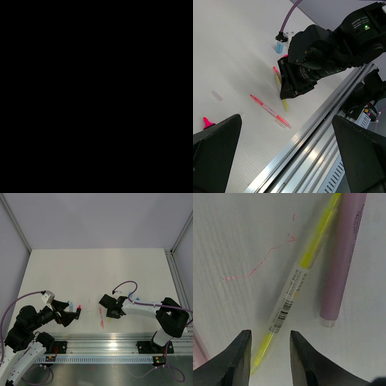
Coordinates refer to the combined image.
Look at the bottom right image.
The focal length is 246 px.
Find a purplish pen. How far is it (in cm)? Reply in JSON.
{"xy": [345, 246], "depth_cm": 13.0}
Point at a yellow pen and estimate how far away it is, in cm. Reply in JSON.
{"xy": [306, 262], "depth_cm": 13.9}
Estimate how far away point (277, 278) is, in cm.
14.9
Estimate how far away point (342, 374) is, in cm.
8.2
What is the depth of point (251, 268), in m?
0.148
